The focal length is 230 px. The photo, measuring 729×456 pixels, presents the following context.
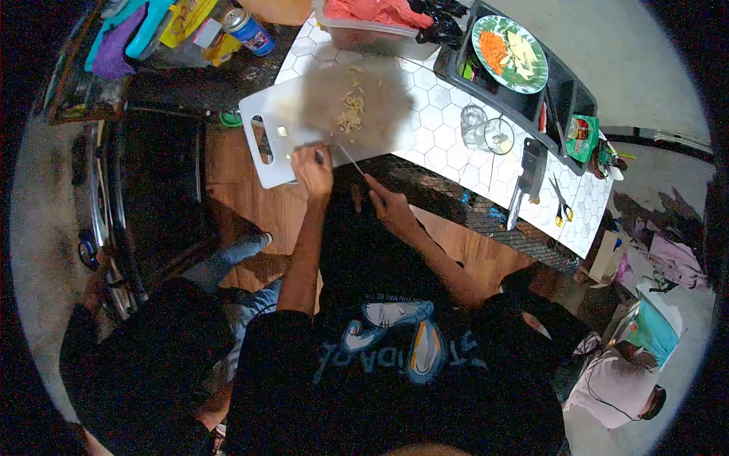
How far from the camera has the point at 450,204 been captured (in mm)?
588

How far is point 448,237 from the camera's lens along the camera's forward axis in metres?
1.498

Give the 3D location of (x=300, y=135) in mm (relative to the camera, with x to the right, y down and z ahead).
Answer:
(-159, -231, 506)

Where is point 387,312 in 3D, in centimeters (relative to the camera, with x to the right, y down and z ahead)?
(3.2, 12.5, 34.5)

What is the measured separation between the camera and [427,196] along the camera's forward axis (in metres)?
0.584

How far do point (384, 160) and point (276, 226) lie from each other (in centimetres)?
110.1

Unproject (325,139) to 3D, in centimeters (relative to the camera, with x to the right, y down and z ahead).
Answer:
(-9.6, -21.5, 51.1)

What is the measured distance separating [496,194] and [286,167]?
55.6 cm

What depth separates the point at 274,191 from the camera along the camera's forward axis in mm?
1470

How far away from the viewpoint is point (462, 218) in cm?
60.0

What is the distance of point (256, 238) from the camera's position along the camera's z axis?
4.313 feet

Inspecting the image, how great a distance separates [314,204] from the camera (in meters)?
0.475

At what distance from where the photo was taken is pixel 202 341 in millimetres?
688

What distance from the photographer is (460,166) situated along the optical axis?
0.545 m
